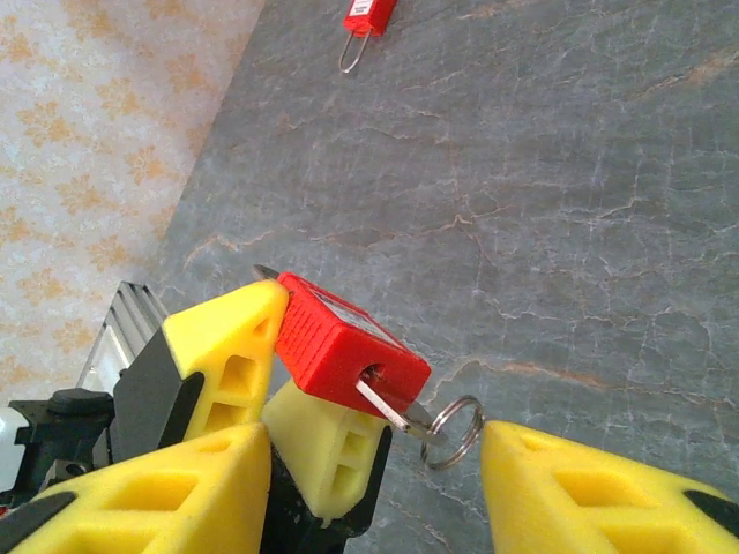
Depth estimate for the padlock at 348,339, please. Use meters.
=> 0.115
is the key at 393,409 nearer to camera compared to the spot at 443,83
Yes or no?
=> yes
Say the depth of the spot at 494,274. Use meters.
=> 0.276
the depth at the spot at 601,57 (meters)?
=> 0.264
I'm trying to figure out if the spot at 149,334 or the spot at 609,77 is closer to the camera. Which?
=> spot at 609,77
Depth reading at the spot at 199,244 (meters)?
=> 0.548
